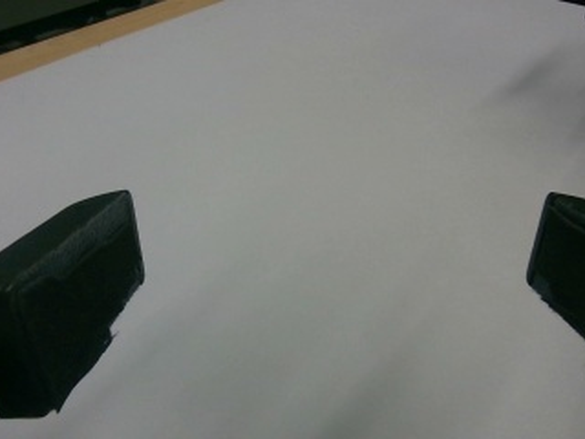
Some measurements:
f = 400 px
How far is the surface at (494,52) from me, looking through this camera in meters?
approximately 0.36 m
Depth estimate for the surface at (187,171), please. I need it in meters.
approximately 0.26 m
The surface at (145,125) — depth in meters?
approximately 0.29 m
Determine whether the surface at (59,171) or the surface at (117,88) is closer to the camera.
the surface at (59,171)
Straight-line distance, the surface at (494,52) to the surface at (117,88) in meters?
approximately 0.34 m
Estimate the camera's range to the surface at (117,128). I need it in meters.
approximately 0.29 m
